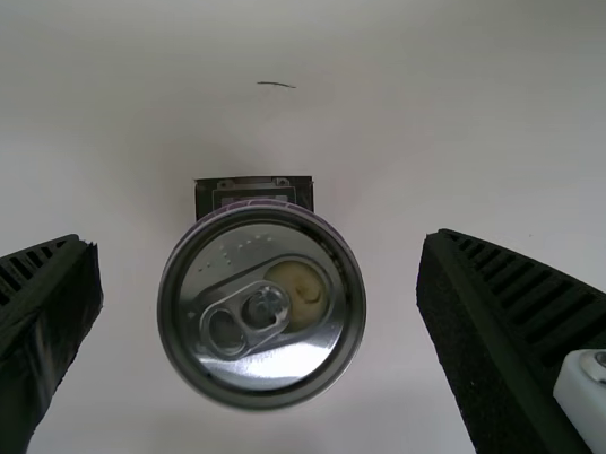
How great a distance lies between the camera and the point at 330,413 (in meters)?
0.27

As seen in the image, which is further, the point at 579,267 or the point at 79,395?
the point at 579,267

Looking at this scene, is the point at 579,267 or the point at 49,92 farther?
the point at 579,267

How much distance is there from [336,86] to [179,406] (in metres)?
0.21

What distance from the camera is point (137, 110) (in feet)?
0.84

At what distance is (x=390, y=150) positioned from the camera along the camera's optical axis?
0.27 metres

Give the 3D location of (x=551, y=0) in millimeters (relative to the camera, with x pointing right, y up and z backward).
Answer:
(161, 147, -281)

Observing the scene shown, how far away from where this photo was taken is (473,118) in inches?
10.93

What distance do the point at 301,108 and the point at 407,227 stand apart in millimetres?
98

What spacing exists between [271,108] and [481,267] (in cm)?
19.1

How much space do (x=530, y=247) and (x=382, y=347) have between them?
114 mm

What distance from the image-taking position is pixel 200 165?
0.26m

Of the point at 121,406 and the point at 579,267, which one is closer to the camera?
the point at 121,406

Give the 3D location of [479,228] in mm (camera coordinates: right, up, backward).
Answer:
(111, -1, -281)

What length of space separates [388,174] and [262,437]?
0.18 meters

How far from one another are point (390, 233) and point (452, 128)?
3.03 inches

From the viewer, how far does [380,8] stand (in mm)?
269

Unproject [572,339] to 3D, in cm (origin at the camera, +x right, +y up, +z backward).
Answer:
(4.6, -1.9, -7.7)

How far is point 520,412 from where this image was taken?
0.07m

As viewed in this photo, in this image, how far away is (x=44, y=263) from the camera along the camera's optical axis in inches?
3.86

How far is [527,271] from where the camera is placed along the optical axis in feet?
0.31
